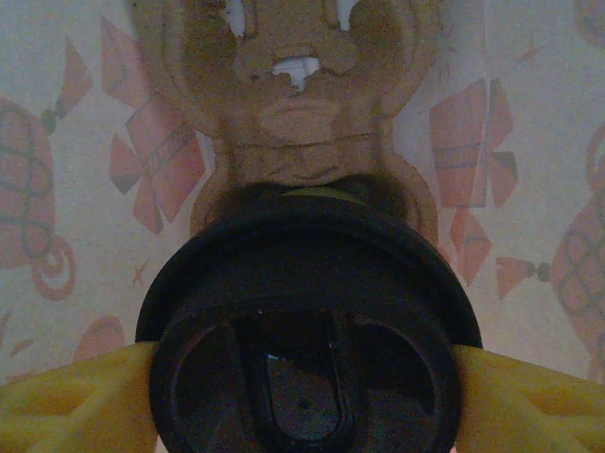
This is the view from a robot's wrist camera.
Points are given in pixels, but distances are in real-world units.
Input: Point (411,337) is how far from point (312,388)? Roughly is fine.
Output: A straight line from point (312,388) to point (411,337) would be 3 cm long.
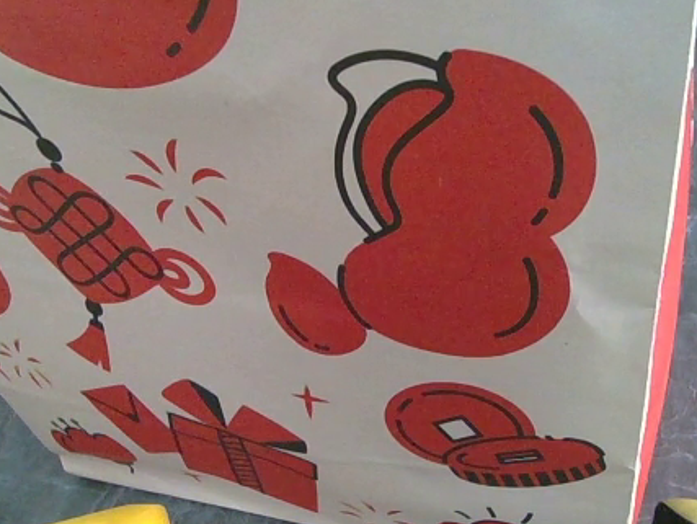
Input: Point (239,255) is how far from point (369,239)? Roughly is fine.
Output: A straight line from point (369,239) to point (239,255) would be 3 cm long.
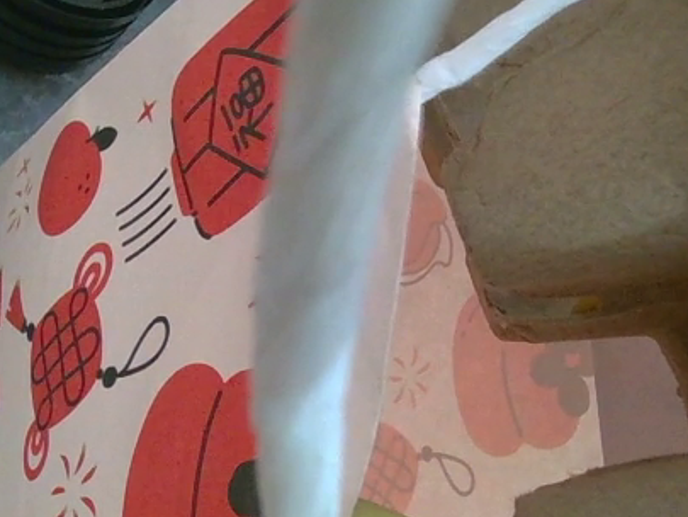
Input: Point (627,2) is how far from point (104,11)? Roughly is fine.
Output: A straight line from point (104,11) to point (627,2) would be 24 cm long.
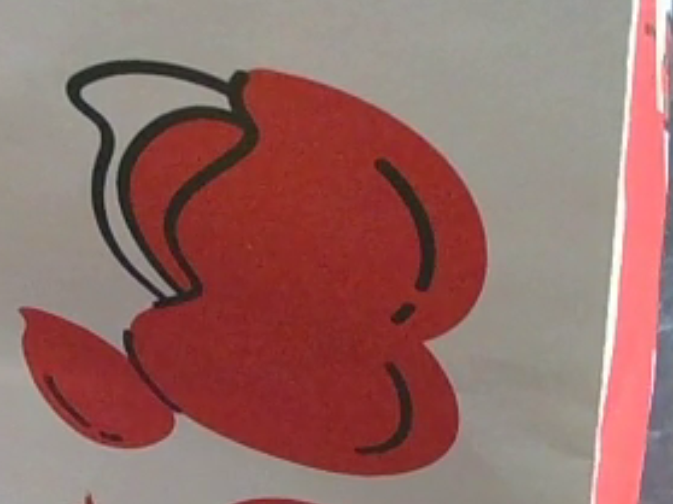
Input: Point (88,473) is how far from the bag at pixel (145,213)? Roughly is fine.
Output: A straight line from the bag at pixel (145,213) to point (88,473) would be 5 cm long.
